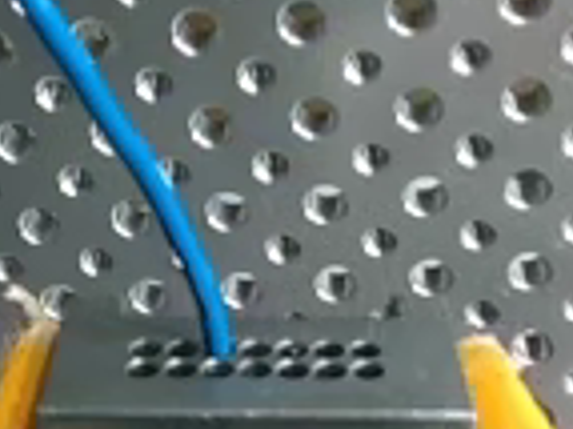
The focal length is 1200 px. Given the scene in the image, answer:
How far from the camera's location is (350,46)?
225mm

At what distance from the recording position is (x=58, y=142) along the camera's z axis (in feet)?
0.785

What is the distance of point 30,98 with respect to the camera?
234 mm

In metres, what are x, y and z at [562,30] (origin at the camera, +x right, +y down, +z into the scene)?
(0.050, -0.034, 0.222)

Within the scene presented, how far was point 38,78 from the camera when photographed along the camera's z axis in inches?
9.12

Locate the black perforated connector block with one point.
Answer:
[250,406]

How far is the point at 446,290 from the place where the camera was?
256 mm

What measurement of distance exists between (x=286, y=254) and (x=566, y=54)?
7.1cm

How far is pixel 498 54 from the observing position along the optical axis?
225 mm

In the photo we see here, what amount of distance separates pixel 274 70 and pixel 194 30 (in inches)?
0.68

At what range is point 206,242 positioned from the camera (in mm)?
250

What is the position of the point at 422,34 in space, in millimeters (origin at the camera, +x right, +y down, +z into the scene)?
(25, -33, 224)

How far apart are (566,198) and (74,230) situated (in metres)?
0.101

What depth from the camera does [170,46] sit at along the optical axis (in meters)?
0.227
